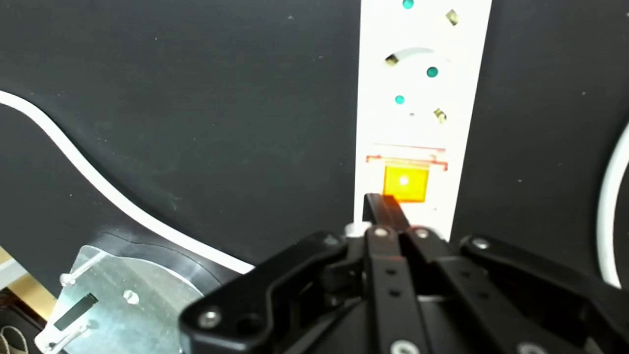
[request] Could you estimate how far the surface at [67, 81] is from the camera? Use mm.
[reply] 260 mm or so.
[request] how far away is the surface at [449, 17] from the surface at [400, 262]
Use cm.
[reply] 11.1 cm
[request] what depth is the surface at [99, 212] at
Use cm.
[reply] Around 31.2 cm.
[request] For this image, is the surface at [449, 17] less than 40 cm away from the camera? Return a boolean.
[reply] True
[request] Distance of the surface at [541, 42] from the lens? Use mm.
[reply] The surface at [541, 42] sits about 166 mm away.
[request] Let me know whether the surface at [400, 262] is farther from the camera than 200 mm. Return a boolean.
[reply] False
